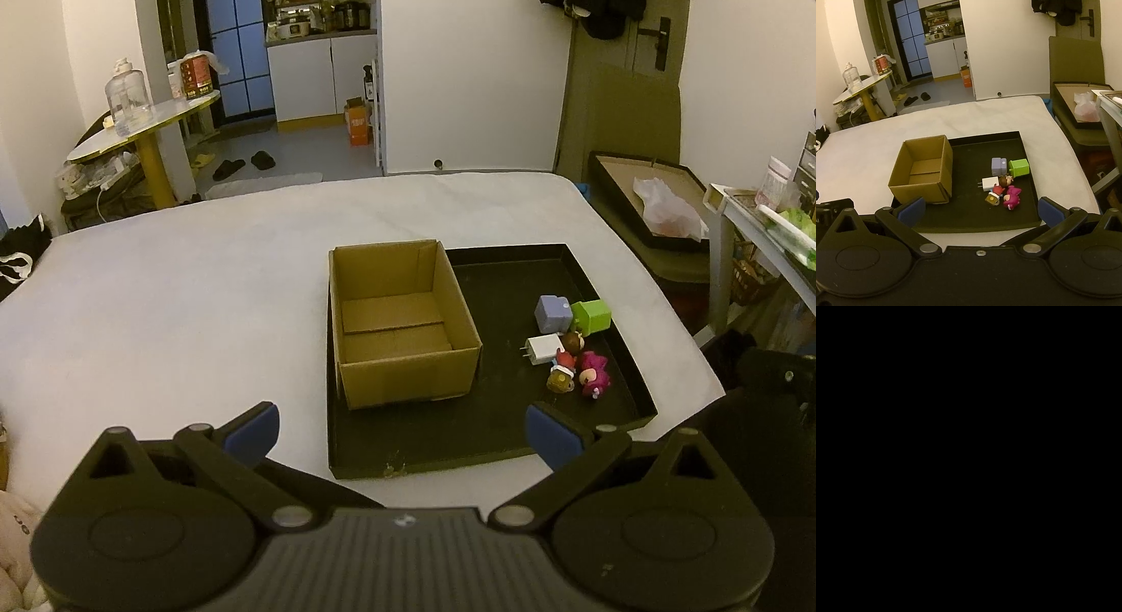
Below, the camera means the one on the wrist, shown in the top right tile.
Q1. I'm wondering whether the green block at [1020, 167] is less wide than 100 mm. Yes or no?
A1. yes

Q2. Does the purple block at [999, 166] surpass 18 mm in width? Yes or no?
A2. yes

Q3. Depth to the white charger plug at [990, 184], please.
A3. 483 mm

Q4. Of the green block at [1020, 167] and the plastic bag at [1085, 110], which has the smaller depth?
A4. the green block

